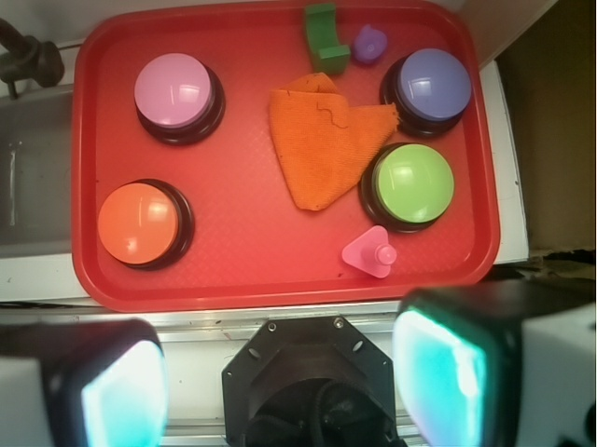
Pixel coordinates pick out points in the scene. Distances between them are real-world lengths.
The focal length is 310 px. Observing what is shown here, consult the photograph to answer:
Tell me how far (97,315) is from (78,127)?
0.181 metres

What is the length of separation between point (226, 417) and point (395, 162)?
267mm

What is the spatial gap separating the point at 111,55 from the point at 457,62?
13.55 inches

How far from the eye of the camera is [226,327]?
11.18 inches

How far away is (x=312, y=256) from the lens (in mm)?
294

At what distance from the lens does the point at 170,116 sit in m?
0.267

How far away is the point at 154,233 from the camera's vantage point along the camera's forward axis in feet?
0.857

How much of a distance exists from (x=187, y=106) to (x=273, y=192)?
4.30 inches

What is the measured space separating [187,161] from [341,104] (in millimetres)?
154

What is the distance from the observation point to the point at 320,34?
0.944 ft

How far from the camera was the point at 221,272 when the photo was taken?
291 mm

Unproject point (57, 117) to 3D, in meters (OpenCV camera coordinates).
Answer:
(-0.232, -0.113, 0.297)

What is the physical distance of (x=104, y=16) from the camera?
0.290 m

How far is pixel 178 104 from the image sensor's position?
268 millimetres

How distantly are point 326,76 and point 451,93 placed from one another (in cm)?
11.7

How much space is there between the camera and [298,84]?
28.8 centimetres

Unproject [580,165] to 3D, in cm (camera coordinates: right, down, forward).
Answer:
(27.7, -5.8, 25.8)

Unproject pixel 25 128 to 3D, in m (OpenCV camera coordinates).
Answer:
(-0.268, -0.104, 0.296)
